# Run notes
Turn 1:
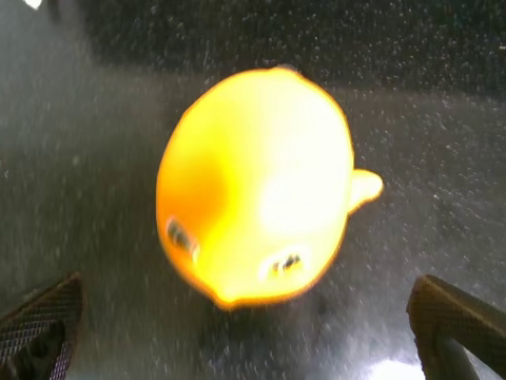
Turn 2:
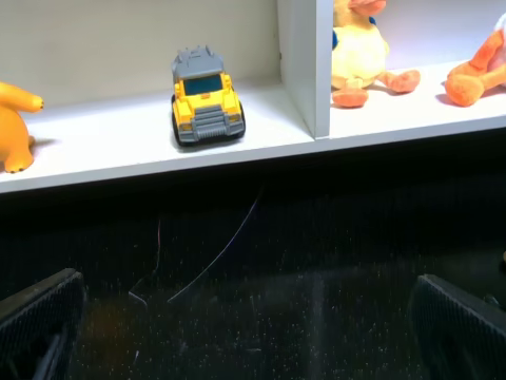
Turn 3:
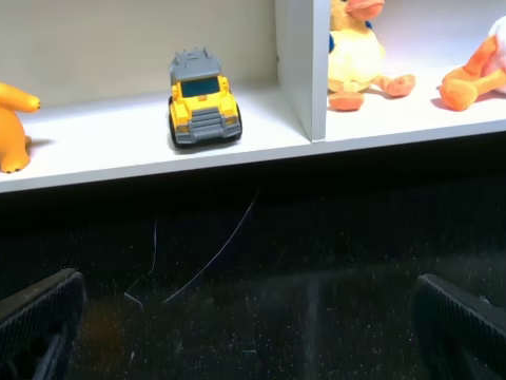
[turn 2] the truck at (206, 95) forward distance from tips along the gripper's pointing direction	221 mm
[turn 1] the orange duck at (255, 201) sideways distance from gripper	Right: 7 mm
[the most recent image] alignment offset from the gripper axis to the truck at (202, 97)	Left: 35 mm and up: 16 mm
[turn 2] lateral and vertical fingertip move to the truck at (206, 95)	Left: 32 mm and up: 18 mm
